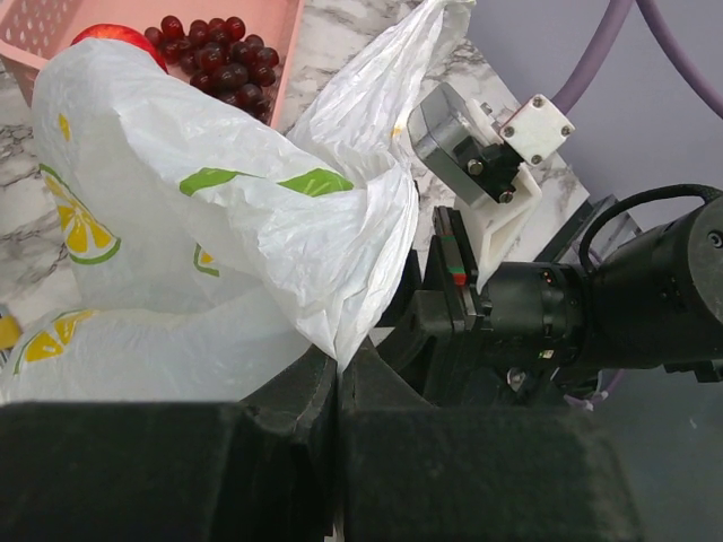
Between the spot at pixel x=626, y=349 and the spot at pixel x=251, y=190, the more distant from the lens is the spot at pixel x=626, y=349.
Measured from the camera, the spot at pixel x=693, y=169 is 24.5 inches away.
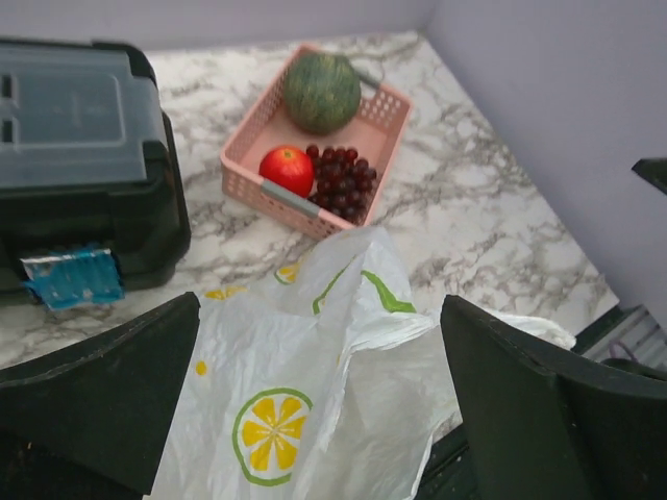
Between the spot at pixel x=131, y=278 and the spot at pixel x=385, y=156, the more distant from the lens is the spot at pixel x=385, y=156.
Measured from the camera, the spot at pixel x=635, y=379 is 3.2 inches away.
